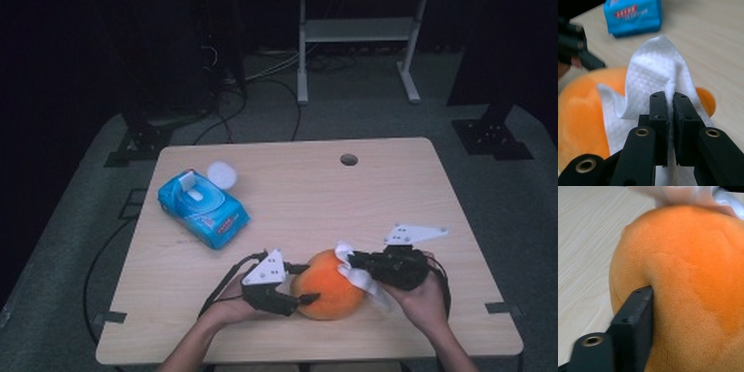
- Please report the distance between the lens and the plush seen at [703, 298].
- 8.4 cm
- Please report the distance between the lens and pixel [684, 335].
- 8.2 cm
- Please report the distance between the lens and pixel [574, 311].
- 22.3 cm
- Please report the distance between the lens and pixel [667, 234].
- 10.9 cm
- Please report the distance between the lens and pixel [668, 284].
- 9.1 cm
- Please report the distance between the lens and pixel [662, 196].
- 13.5 cm
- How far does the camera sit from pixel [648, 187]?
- 13.4 cm
